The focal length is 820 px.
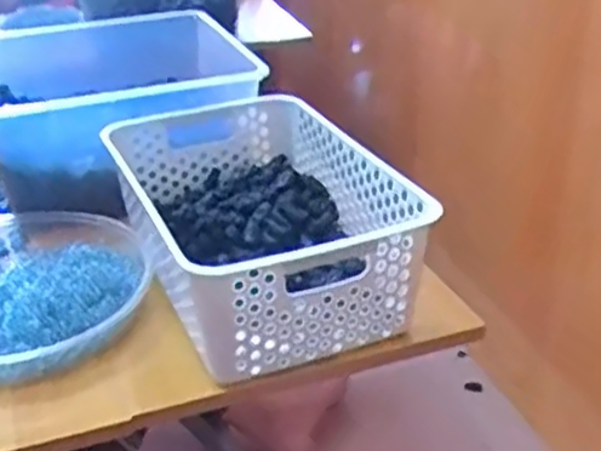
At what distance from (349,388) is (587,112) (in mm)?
570

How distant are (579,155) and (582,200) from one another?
2.34 inches

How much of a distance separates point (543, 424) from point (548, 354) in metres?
0.118

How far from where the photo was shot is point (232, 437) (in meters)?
1.192

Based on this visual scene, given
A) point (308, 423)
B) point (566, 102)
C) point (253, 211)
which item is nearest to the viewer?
point (253, 211)

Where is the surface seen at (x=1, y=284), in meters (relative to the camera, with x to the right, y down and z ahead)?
(-0.255, 0.050, 0.687)

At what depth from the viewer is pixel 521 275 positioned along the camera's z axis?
3.905ft

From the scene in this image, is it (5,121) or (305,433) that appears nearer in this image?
(5,121)

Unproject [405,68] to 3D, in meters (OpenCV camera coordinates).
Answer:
(0.201, -0.301, 1.574)

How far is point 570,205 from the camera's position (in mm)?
1071

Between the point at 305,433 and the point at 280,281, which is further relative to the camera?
the point at 305,433

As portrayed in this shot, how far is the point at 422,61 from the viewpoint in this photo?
1.537 metres

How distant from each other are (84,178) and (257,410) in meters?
0.532

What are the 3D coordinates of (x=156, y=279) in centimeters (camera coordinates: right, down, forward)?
(-12.1, 4.6, 68.5)

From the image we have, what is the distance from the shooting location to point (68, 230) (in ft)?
2.581

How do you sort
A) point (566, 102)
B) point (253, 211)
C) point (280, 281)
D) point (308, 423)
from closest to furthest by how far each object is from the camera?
1. point (280, 281)
2. point (253, 211)
3. point (566, 102)
4. point (308, 423)

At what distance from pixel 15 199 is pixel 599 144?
27.14 inches

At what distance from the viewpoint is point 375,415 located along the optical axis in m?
1.318

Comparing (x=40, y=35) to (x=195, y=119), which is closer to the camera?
(x=195, y=119)

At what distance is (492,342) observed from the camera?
1296mm

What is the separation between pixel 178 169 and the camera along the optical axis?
2.692 feet

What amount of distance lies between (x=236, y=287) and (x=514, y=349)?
807 millimetres

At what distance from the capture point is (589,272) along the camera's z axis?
1.083 metres
